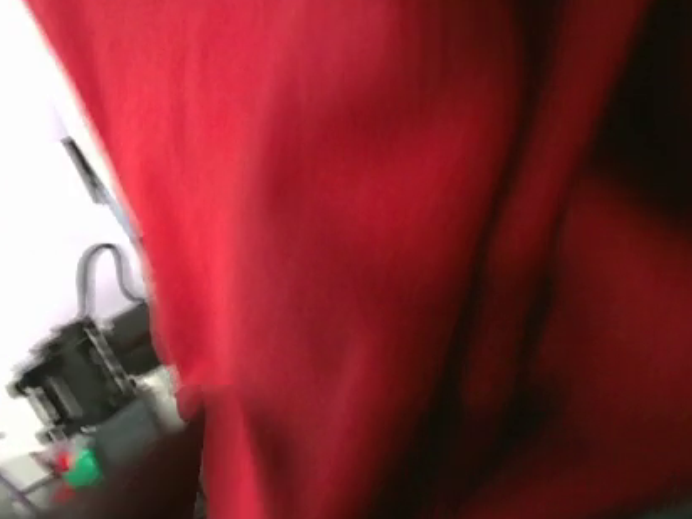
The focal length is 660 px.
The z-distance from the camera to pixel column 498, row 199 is 7.0 cm.
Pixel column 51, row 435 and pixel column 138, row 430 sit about 7.1 cm from each other.
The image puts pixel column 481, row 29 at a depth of 6.4 cm.
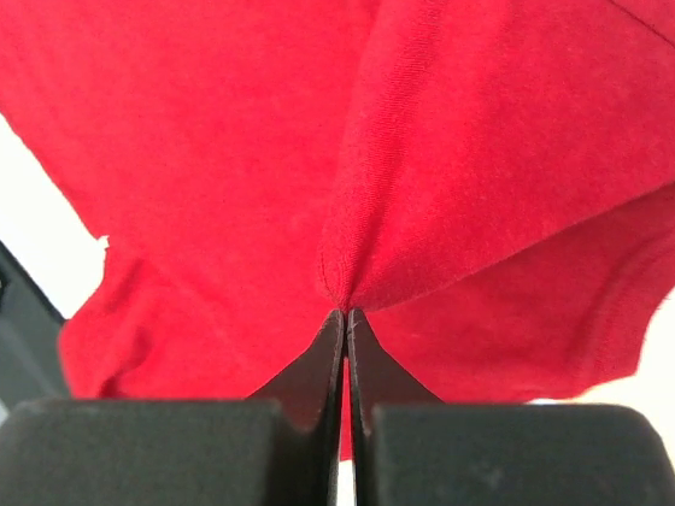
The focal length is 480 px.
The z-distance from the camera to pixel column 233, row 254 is 28.8 cm.
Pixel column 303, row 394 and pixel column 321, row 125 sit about 19.2 cm from each other.
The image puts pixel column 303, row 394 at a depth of 8.2 cm.
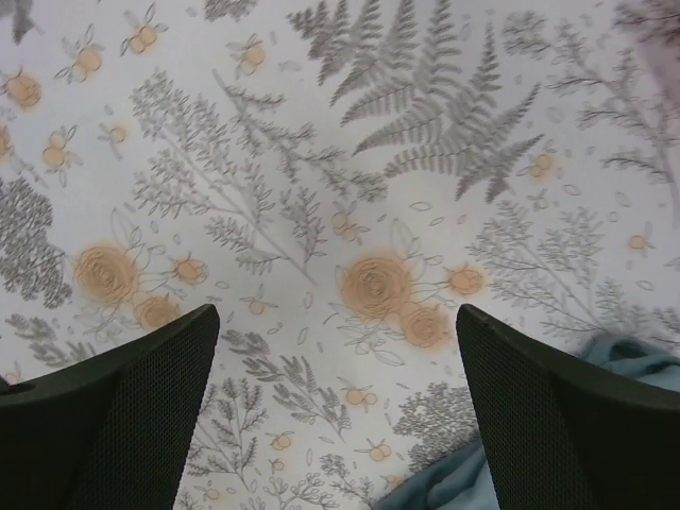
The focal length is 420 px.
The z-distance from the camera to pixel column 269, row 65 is 23.4 cm.
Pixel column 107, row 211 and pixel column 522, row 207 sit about 25.2 cm from each other.
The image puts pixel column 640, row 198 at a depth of 24.7 cm.
